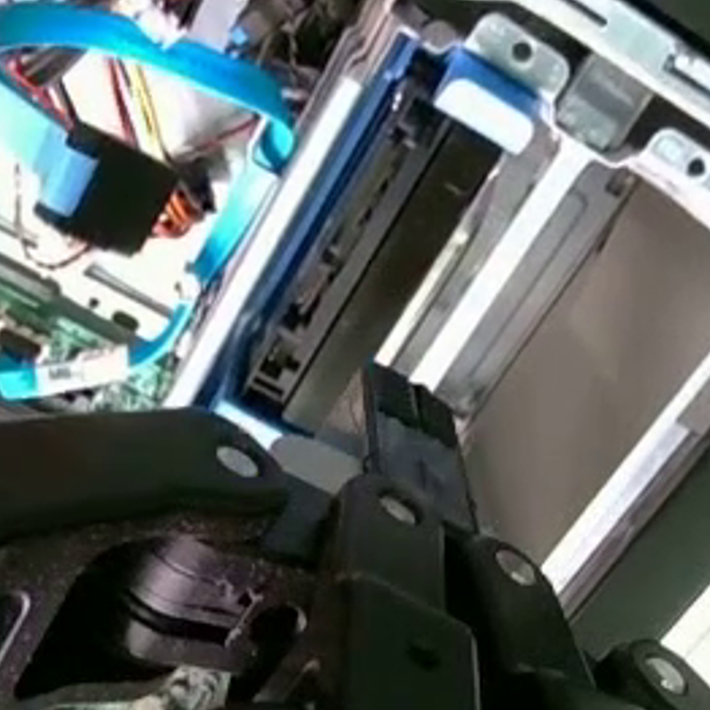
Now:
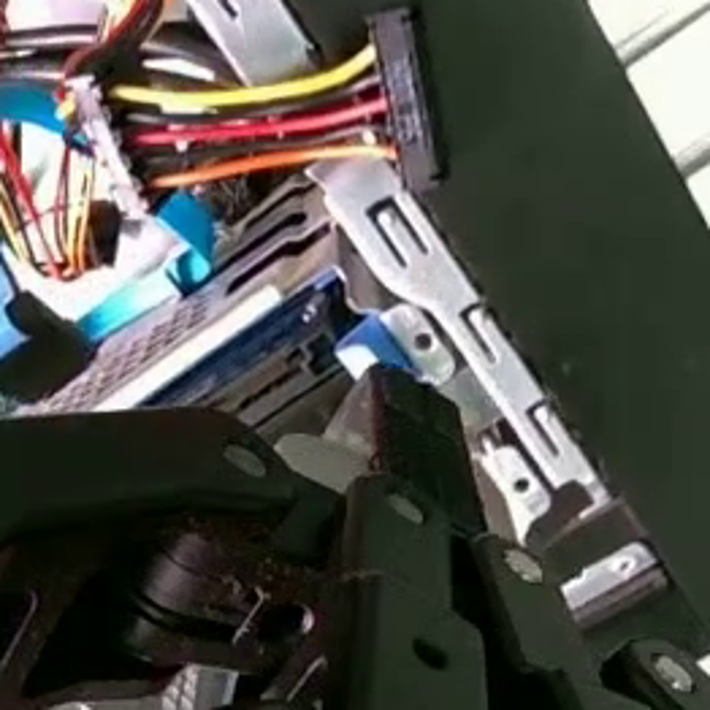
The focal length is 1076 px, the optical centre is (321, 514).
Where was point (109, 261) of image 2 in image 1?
[209, 206]
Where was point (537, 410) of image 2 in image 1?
[676, 60]
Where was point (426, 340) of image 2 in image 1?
[524, 48]
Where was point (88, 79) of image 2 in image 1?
out of view
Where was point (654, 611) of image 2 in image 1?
out of view
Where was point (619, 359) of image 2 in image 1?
out of view
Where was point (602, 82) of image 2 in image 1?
out of view
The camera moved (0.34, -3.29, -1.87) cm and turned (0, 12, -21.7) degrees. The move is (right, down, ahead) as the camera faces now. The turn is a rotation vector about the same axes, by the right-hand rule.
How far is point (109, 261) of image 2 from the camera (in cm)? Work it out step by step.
Match in image 1: (209, 206)
Lens distortion: small
Corrected for the turn = (209, 206) rotated by (0, -12, 21.7) degrees = (107, 133)
Parallax in y = 133 - 261 = -128 px
Pixels from centre = 133 - 514 = -381 px
Depth = (focal length × move down - pixels from centre × move ahead) / parallax = (1076 × (-3.29) - (-381) × (-1.87)) / (-128) = (-3540.04 - 712.47) / (-128) = -4252.51 / (-128) = 33.2 cm
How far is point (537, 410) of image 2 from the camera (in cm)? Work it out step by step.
Match in image 1: (676, 60)
Lens distortion: small
Corrected for the turn = (676, 60) rotated by (0, -12, 21.7) degrees = (576, 200)
Parallax in y = 200 - 410 = -210 px
Pixels from centre = 200 - 514 = -314 px
Depth = (focal length × move down - pixels from centre × move ahead) / parallax = (1076 × (-3.29) - (-314) × (-1.87)) / (-210) = (-3540.04 - 587.18) / (-210) = -4127.22 / (-210) = 19.7 cm
